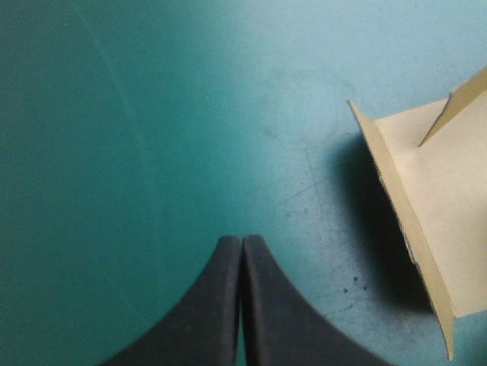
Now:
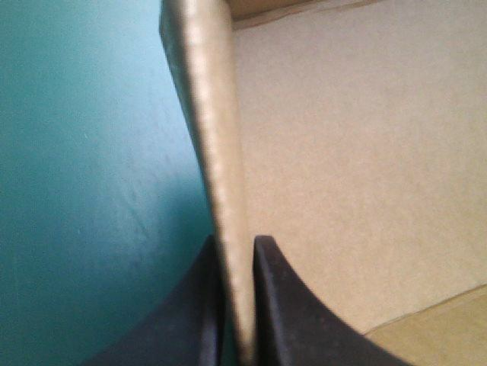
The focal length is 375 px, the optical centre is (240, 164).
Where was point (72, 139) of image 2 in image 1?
[333, 65]
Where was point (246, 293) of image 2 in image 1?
moved
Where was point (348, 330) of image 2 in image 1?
on the gripper
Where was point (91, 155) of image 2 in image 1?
[350, 76]
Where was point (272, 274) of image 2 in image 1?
on the gripper
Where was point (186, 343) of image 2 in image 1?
on the gripper
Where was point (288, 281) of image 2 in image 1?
on the gripper
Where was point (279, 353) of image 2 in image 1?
on the gripper
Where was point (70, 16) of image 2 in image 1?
out of view
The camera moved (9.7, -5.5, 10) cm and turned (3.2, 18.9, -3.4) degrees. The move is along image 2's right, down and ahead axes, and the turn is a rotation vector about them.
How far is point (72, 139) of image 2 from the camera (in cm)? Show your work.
Match in image 1: (333, 65)
Lens distortion: small
Without the rotation = (333, 65) rotated by (-3.2, -18.9, 3.4) degrees = (212, 91)
Disparity in x = 212 - 72 = 140 px
Pixels from centre = 212 - 240 = -28 px
Depth = (focal length * move right - pixels from centre * move ahead) / disparity = (375 * 9.7 - (-28) * 10) / 140 = (3637.5 - (-280)) / 140 = 3917.5 / 140 = 28.0 cm
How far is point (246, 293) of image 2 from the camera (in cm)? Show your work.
Match in image 1: it moved, so can't triangulate
Depth by eye ~ 8.8 cm
